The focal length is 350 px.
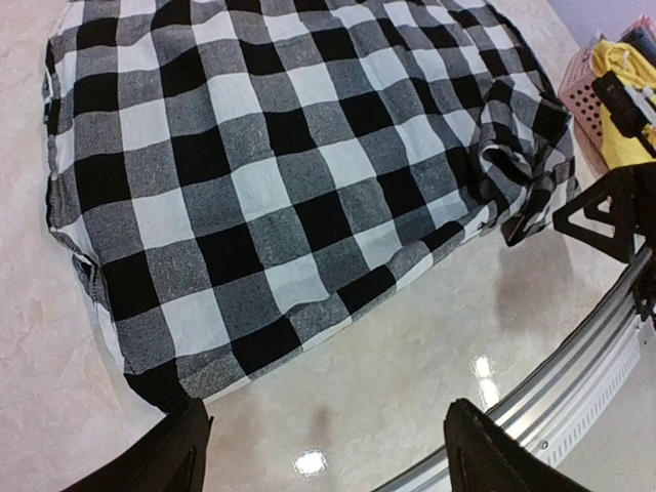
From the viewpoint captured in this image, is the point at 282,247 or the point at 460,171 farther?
the point at 460,171

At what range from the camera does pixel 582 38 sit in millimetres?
534

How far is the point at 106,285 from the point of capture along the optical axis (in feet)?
0.661

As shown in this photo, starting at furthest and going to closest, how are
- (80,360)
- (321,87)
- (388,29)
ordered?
(388,29) > (321,87) > (80,360)

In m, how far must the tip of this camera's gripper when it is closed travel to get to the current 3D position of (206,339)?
0.145

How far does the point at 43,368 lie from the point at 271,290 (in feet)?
0.615

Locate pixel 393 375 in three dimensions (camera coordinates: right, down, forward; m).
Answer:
(0.054, 0.107, 0.262)

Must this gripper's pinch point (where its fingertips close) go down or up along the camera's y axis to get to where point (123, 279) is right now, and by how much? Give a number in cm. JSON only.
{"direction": "up", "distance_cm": 2.8}

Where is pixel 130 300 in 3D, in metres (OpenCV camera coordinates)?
(-0.128, 0.039, 0.203)

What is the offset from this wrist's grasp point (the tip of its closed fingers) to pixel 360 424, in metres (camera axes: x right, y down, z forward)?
(0.027, 0.091, 0.154)

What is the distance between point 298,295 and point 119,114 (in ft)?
0.654

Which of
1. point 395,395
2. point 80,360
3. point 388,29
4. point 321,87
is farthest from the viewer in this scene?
point 388,29

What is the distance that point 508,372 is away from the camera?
0.295 meters

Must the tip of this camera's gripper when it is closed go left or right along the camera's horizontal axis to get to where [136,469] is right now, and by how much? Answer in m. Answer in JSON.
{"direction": "left", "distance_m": 0.040}

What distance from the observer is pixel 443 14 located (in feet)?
1.216

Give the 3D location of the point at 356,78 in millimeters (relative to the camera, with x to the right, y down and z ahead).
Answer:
(29, -153, 303)

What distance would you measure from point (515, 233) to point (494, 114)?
4.86 inches

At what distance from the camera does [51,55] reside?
0.718 ft

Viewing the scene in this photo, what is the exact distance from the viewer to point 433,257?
0.819 feet

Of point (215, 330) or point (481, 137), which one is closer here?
point (215, 330)

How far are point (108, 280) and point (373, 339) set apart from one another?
20.0 centimetres

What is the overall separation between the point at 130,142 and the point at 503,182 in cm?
32.0

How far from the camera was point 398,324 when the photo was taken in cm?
27.2

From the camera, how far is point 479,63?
361 mm

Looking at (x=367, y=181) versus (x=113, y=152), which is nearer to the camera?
(x=113, y=152)

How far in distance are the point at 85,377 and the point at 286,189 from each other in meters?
0.208

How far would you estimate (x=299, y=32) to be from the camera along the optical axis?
297 mm
